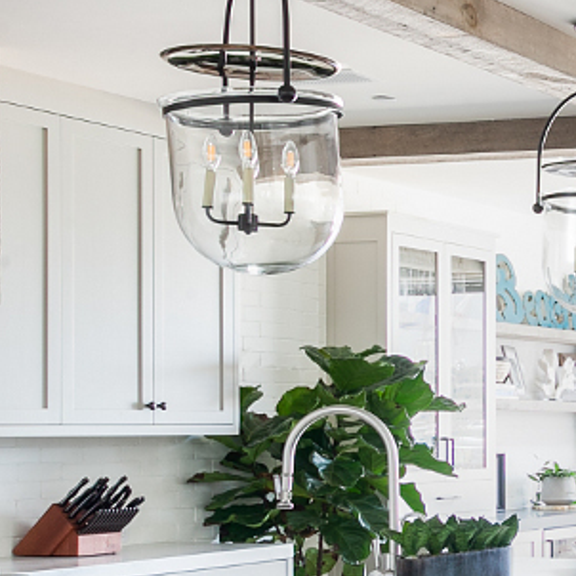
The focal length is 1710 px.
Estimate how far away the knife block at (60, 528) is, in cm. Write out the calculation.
Edge pixels: (16, 544), (121, 543)
Actual size ≈ 34.8 cm
Apparent size = √((121 − 16)² + (544 − 543)²) = 105 px
Depth = focal length × actual size ÷ apparent size = 1710 × 34.8 ÷ 105 = 566.7 cm
